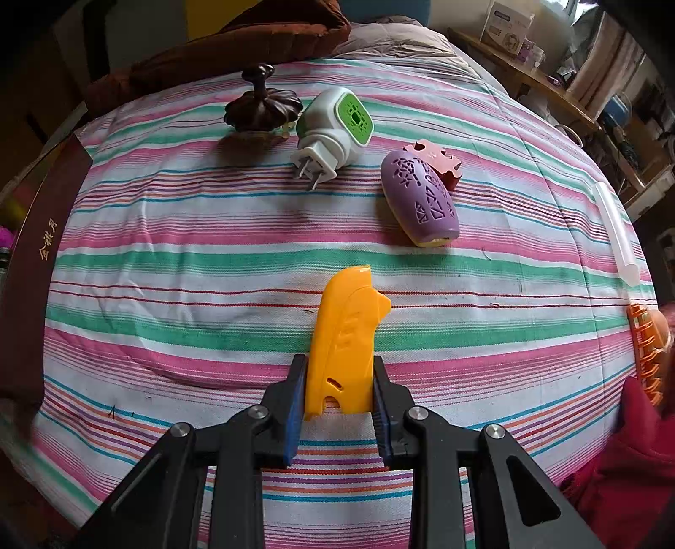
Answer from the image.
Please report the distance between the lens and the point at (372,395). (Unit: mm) 99mm
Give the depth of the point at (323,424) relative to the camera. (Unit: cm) 11.3cm
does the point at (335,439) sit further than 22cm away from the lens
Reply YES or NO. NO
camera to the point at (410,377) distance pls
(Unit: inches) 4.9in
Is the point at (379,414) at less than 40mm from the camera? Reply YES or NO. NO
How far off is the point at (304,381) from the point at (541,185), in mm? 292mm
